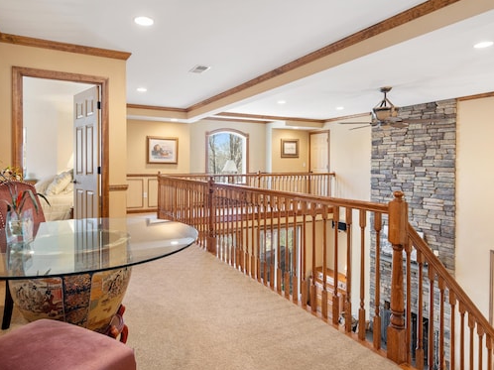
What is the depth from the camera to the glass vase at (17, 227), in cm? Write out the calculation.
Edge pixels: (13, 210), (13, 245)
Actual size across the line of sight ≈ 19.6 cm
Apparent size = 245 - 210 = 35 px
Focal length ≈ 340 px
Distance from the camera = focal length * actual size / apparent size = 340 * 19.6 / 35 = 190.4 cm
